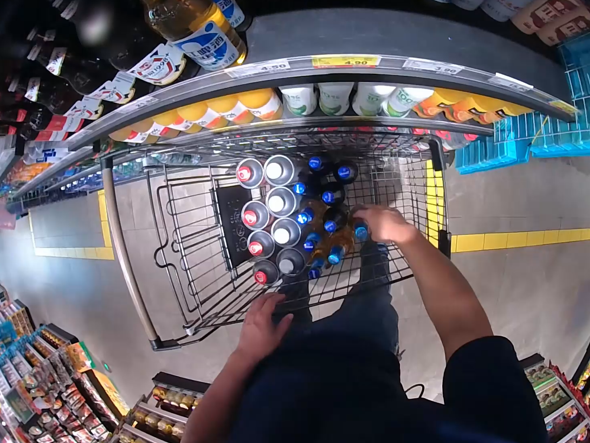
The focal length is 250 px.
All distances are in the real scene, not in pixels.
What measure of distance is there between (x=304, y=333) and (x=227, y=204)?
0.392 metres

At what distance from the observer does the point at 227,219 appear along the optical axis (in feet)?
2.195

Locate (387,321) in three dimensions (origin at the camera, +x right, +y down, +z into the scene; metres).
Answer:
(0.209, 0.227, 0.502)

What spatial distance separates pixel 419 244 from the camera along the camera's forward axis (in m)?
0.411

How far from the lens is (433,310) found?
34.3cm

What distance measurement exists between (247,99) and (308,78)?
227 millimetres

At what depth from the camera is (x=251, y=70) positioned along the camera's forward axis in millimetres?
312

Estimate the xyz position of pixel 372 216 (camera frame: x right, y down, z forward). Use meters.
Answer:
(0.167, -0.012, 0.521)

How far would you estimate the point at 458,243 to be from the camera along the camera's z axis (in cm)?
119.4

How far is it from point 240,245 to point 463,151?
0.963 m

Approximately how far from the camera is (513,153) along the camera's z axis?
0.527m

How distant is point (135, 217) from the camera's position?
1.423 metres

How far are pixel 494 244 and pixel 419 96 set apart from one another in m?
1.240

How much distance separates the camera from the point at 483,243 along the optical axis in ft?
3.823

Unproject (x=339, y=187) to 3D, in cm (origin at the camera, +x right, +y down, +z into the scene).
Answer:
(11.0, -8.7, 61.5)

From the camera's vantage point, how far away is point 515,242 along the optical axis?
3.700ft

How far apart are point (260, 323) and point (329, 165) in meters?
0.468
